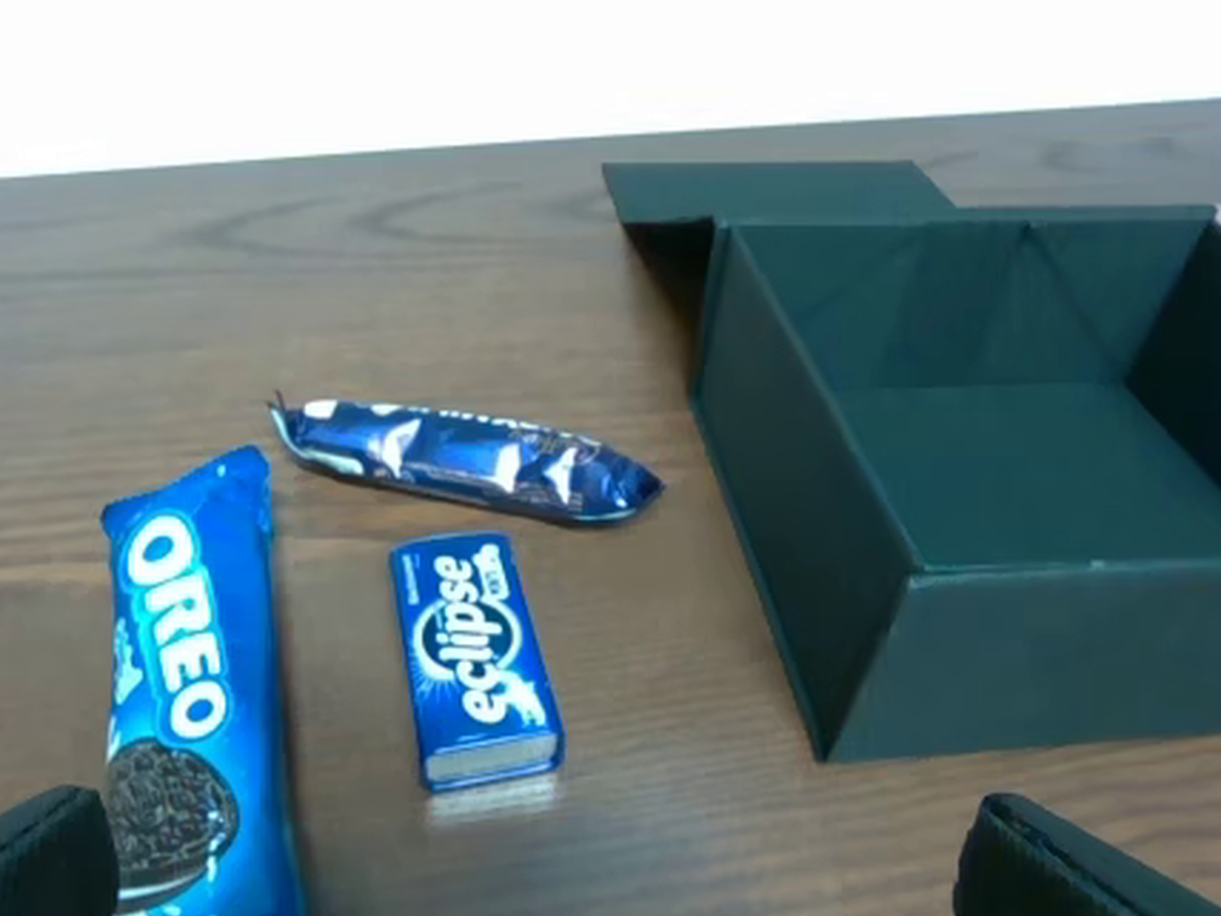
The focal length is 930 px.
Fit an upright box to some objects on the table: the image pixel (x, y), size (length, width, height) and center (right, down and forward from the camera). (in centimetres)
1. blue Eclipse gum box: [477, 674], [7.7, 3.7, 2.4], [-4.2, 6.1, 26.9] cm

